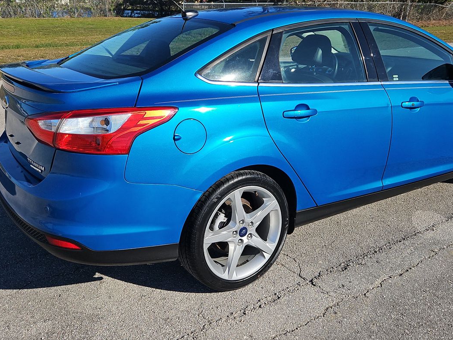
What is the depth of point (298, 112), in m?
2.36
